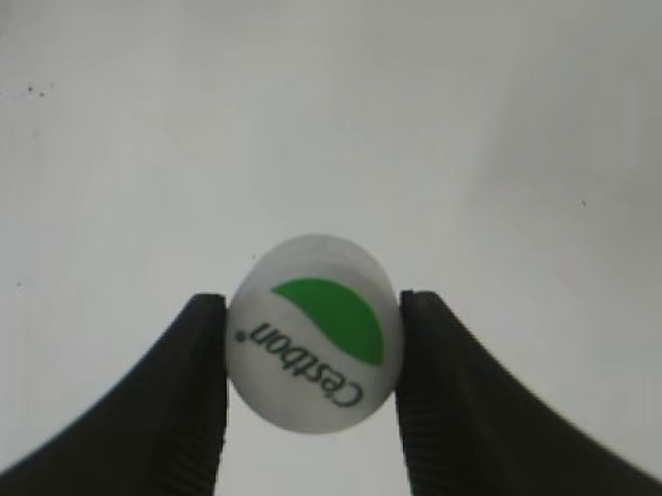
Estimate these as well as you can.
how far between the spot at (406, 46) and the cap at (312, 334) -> 9.1 cm
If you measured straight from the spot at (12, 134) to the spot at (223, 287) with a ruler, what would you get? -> 6.9 cm
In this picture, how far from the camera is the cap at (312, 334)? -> 10.7 cm
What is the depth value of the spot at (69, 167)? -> 17.7 cm
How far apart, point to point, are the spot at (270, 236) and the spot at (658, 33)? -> 11.0 cm
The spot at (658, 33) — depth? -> 16.4 cm
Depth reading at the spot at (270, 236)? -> 17.9 cm
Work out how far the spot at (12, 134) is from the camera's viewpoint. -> 17.5 cm
